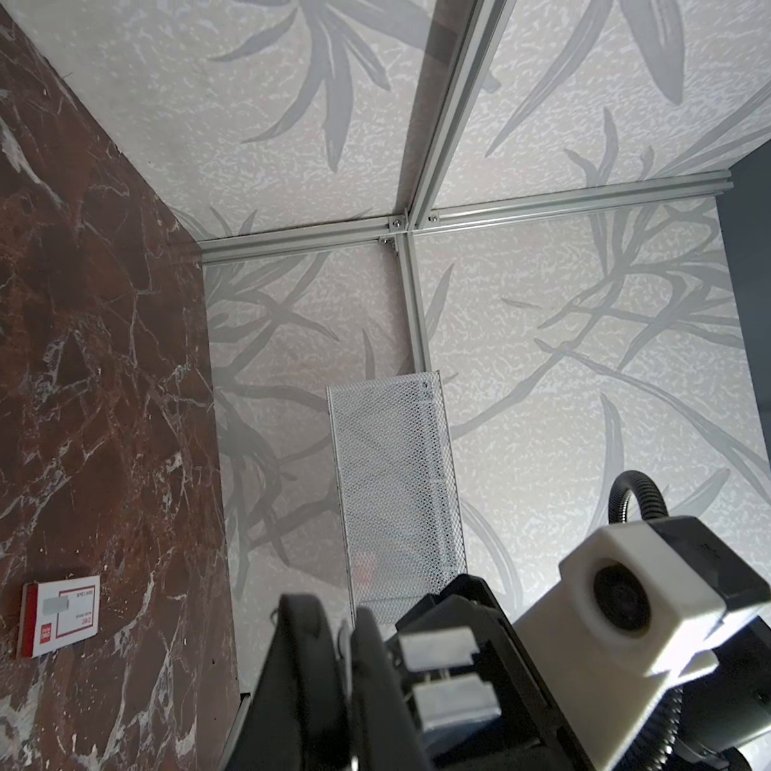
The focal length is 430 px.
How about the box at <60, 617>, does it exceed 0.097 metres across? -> No
